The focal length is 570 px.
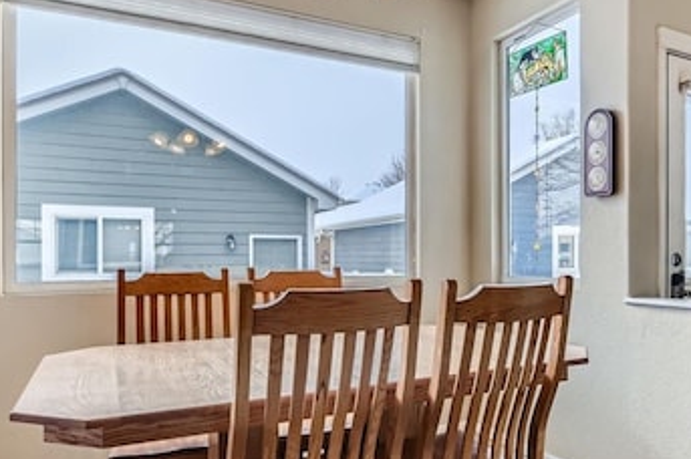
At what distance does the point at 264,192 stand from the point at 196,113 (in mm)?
537

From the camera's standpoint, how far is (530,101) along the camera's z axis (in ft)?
10.9

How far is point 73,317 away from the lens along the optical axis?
2.76 meters

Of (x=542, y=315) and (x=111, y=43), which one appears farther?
(x=111, y=43)

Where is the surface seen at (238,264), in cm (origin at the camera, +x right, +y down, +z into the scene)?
(-57, 20, 317)

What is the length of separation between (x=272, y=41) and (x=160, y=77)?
64cm

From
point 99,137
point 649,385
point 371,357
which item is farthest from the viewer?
point 99,137

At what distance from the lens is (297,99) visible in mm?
3387

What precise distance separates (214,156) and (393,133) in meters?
1.12

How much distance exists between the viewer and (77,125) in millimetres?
2880

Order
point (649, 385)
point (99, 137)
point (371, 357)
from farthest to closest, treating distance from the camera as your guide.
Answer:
point (99, 137)
point (649, 385)
point (371, 357)

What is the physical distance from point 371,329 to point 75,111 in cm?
219

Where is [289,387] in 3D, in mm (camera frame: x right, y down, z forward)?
(-145, 422, 1523)

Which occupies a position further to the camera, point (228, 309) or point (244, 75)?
point (244, 75)

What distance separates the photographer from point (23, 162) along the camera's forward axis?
2771mm

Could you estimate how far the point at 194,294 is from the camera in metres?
2.59

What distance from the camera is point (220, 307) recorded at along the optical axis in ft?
8.96

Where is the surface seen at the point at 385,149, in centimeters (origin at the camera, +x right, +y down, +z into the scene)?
(26, -49, 358)

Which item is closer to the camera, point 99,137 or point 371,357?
point 371,357

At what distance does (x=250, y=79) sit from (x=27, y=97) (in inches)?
41.9

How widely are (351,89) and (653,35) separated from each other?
1671 millimetres

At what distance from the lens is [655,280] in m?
2.61

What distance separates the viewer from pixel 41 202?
110 inches
